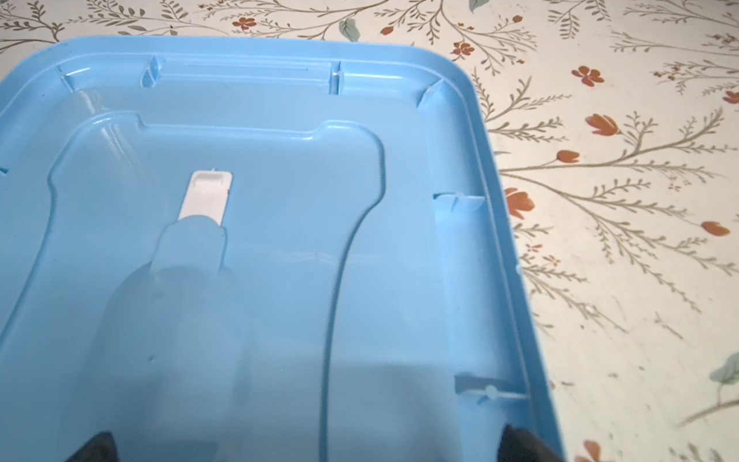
Query: Compute the depth of the spot at (584, 67) in camera coordinates.
Options: 15.3 inches | 9.8 inches
Result: 9.8 inches
Query: How far does the blue lid located at (264, 135) lie from the point of view of this shot?
Options: 7.4 inches | 12.5 inches
Result: 7.4 inches
Query: Which object has the greater depth, the spot at (476, 323) or the spot at (404, 95)?
Options: the spot at (476, 323) | the spot at (404, 95)
Result: the spot at (404, 95)
Query: What's the camera's distance to the spot at (469, 283)?
Options: 11.3 inches | 6.1 inches
Result: 6.1 inches
Query: How far does the spot at (686, 424) lie from the point of view of this shot?
Options: 9.0 inches | 5.6 inches
Result: 5.6 inches
Query: In this image, which is closer: the spot at (536, 182) or the spot at (32, 261)?
Options: the spot at (32, 261) | the spot at (536, 182)
Result: the spot at (32, 261)
